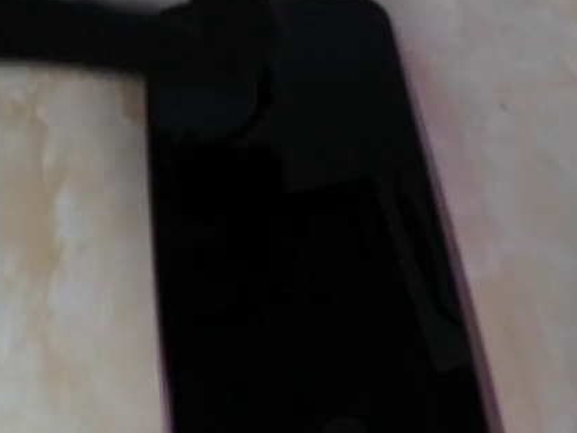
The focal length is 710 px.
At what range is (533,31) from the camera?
209mm

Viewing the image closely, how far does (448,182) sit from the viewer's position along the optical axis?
185 millimetres

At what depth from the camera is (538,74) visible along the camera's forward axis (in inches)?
7.97

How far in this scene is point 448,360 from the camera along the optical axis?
16.0 centimetres

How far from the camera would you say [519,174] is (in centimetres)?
18.8

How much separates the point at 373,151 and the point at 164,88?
0.059 meters

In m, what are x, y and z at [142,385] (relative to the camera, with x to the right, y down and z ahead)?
(-0.034, 0.039, 0.161)

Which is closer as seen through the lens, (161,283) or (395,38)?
(161,283)

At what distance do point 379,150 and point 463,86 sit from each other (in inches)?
1.47

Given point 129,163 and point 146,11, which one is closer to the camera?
point 146,11

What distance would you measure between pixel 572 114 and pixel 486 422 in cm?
9.6

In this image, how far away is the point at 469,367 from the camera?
0.160 m

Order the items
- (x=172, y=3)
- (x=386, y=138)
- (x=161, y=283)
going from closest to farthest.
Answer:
(x=161, y=283)
(x=386, y=138)
(x=172, y=3)

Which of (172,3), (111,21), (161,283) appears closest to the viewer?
(111,21)

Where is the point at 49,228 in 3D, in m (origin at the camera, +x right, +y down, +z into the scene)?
(-0.061, 0.003, 0.176)

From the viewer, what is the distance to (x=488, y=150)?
190mm

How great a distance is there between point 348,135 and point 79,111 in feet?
0.243

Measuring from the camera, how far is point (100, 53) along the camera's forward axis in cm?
9.4

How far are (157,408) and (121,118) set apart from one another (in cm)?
7.9

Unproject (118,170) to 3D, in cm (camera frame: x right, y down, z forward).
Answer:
(-4.5, -1.2, 18.3)

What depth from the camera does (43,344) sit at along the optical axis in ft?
0.536

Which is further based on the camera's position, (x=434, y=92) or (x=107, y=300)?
(x=434, y=92)
